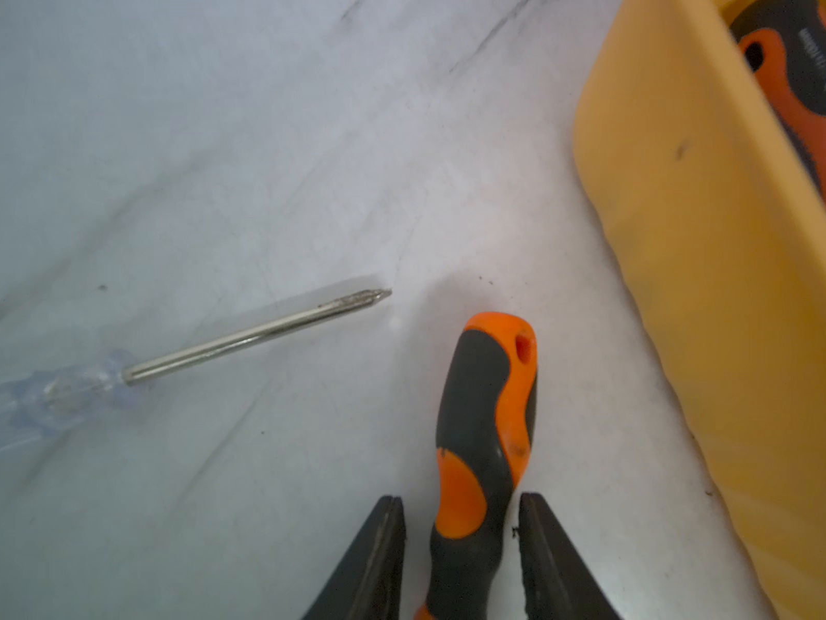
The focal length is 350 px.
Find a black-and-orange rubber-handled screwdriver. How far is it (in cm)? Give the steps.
Pixel: (488, 470)
Edges: (437, 463), (522, 474)
Size in the image = sqrt((522 - 437)^2 + (474 - 463)^2) = 86 px
True size ≈ 2.0 cm
Depth = focal length * true size / size in the image = 350 * 2.0 / 86 = 8.1 cm
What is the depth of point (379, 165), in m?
0.112
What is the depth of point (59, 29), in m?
0.107
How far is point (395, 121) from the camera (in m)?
0.116
